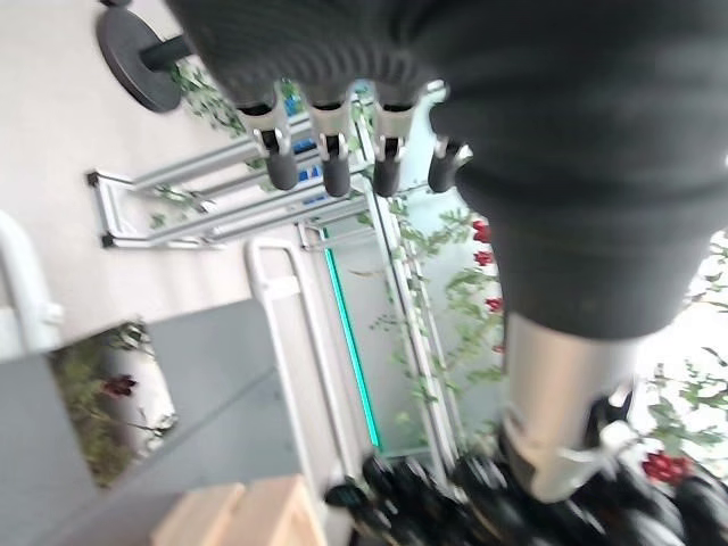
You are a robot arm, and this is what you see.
Checking: how far is the surface at (403, 489) from my camera right now?
=> 23.3 centimetres
Estimate the distance between the camera and the surface at (190, 265).
=> 128.6 centimetres
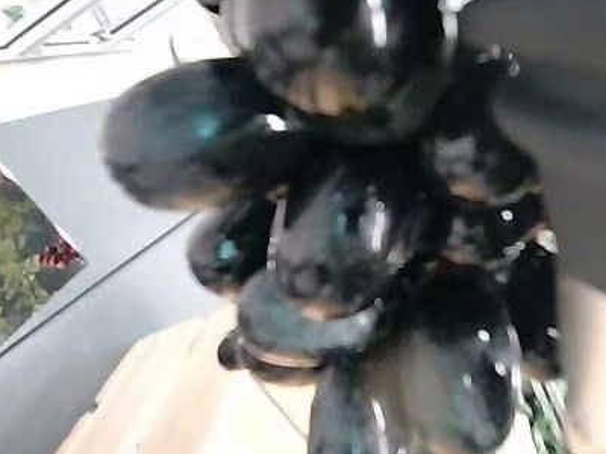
Checking: how far is the surface at (449, 162) from my camera right now?
=> 7.2 centimetres
Estimate the distance between the camera and the surface at (597, 288).
=> 5.8 centimetres
